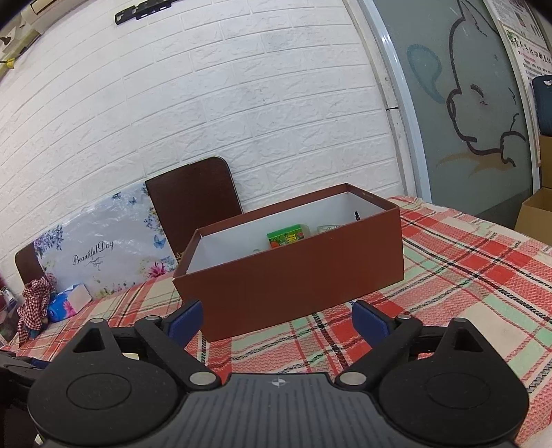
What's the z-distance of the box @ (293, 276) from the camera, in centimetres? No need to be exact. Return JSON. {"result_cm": 29}
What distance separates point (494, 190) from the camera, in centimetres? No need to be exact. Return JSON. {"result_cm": 77}
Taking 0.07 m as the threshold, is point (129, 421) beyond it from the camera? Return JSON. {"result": false}
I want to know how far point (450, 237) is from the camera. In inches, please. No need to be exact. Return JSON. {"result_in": 14}
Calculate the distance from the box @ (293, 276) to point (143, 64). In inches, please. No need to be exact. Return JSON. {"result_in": 27}
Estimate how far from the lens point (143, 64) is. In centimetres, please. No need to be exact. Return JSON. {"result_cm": 49}
